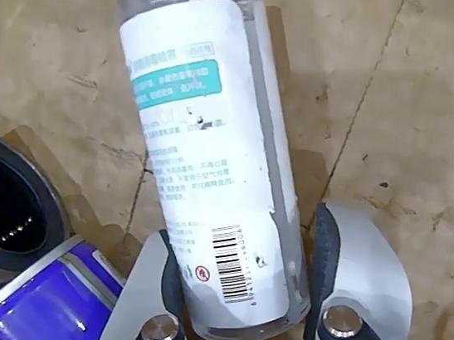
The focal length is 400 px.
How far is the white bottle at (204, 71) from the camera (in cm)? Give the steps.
Actual span ≈ 3.5 cm
Opposite edges: (131, 84), (273, 60)
Span in pixels = √((273 − 131)² + (84 − 60)²) = 144 px
Depth = focal length × actual span ÷ span in pixels = 400 × 3.5 ÷ 144 = 9.7 cm
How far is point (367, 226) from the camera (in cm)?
10.2
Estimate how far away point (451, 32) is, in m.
0.115
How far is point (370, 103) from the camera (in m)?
0.123
